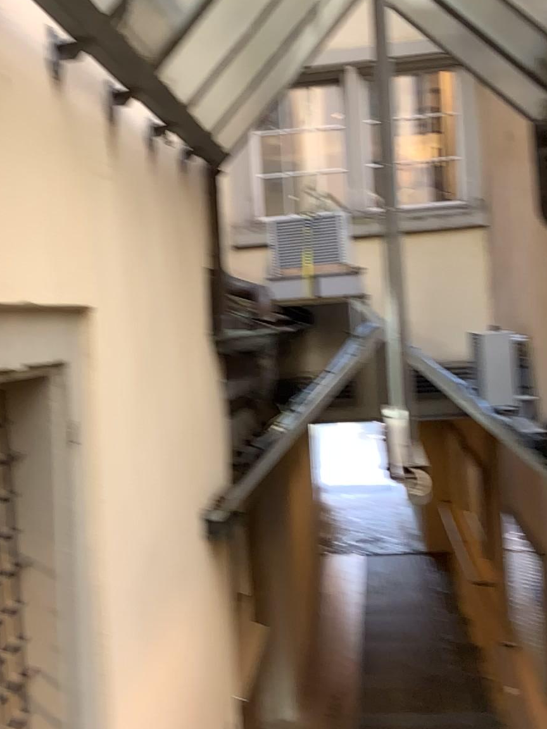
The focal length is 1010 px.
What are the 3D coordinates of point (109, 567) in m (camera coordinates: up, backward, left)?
(-0.65, -3.21, 0.52)

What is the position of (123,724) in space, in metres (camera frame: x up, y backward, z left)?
(-1.17, -3.28, 0.49)

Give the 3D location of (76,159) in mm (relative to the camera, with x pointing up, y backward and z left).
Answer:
(612, -2978, 587)

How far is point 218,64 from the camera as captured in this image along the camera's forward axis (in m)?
4.00

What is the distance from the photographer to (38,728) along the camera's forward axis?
2955mm

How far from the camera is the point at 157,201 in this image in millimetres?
4074

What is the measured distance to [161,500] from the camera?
13.0ft

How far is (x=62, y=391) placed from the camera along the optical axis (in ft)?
9.71

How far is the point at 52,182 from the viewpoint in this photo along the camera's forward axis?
275 cm

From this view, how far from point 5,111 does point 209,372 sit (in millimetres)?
2657

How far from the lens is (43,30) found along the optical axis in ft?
8.82

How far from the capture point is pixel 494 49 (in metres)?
4.35

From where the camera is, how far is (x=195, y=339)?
4.69m
